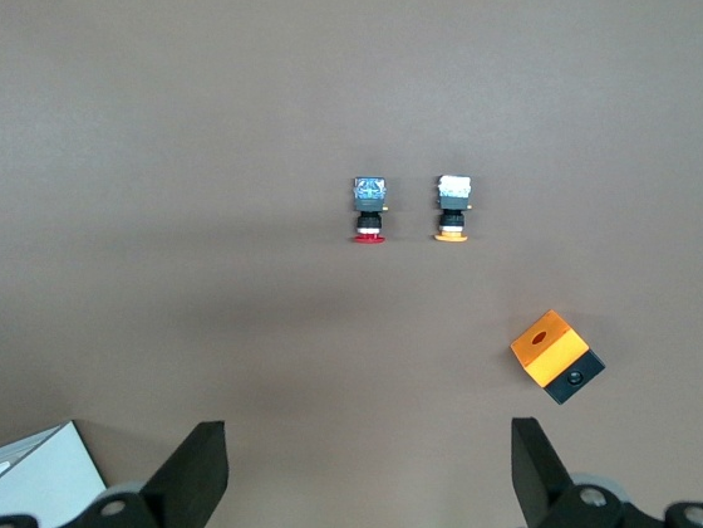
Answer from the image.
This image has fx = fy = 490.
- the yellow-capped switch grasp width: 90mm.
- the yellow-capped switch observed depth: 550mm.
